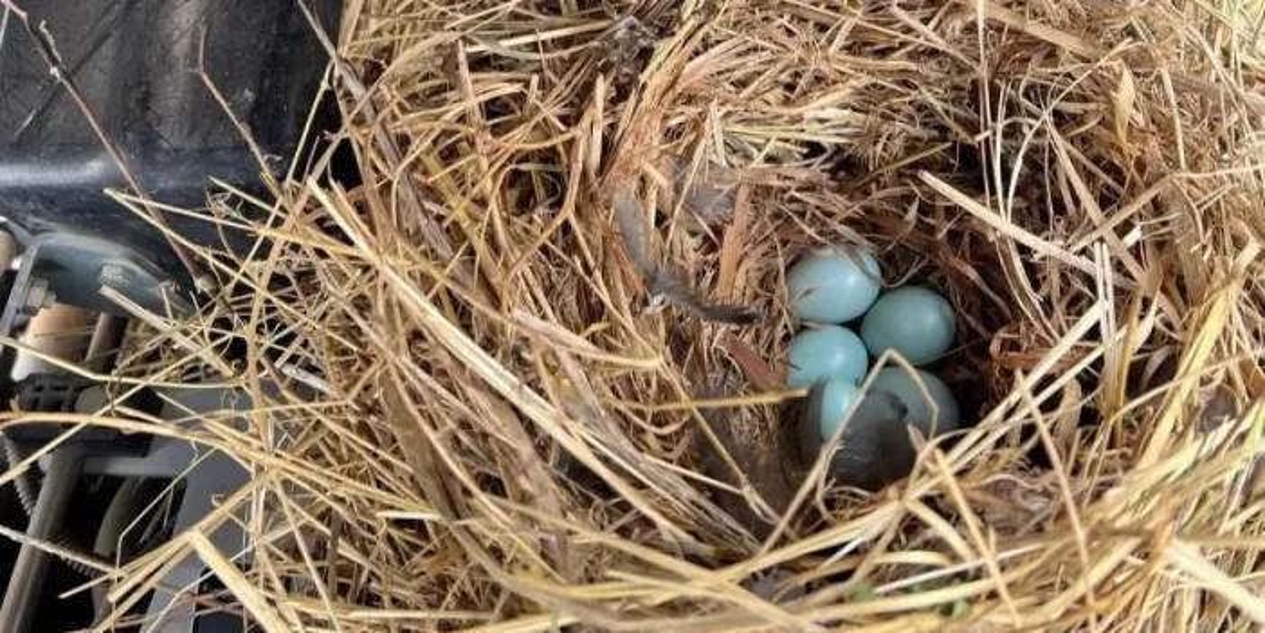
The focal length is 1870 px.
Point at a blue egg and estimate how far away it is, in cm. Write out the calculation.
Location: (833, 285)
Opposite edges: (790, 296), (880, 273)
Span in pixels = √((880 - 790)² + (296 - 273)²) = 93 px
Physical span ≈ 2.8 cm
Depth = focal length × physical span / span in pixels = 1870 × 2.8 / 93 = 56.3 cm
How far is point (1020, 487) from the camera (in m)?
0.445
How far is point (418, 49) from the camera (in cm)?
51.3
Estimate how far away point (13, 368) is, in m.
0.606
